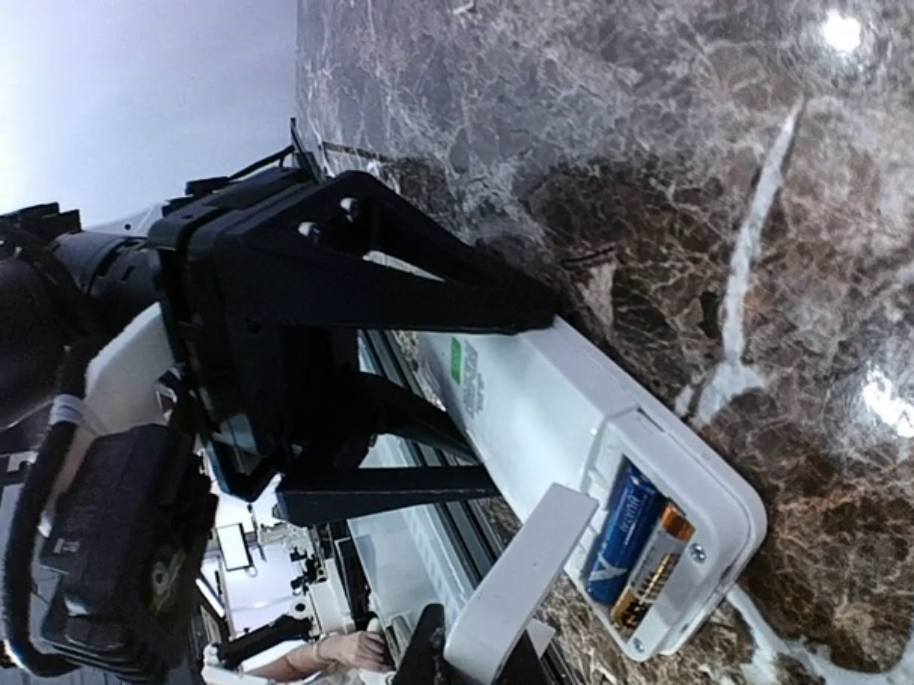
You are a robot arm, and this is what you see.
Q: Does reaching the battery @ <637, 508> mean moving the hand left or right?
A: Right.
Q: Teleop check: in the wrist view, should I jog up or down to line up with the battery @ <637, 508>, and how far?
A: Up 21 millimetres.
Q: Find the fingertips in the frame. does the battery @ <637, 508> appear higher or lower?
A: Higher.
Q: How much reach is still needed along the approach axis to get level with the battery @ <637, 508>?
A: 10 millimetres.
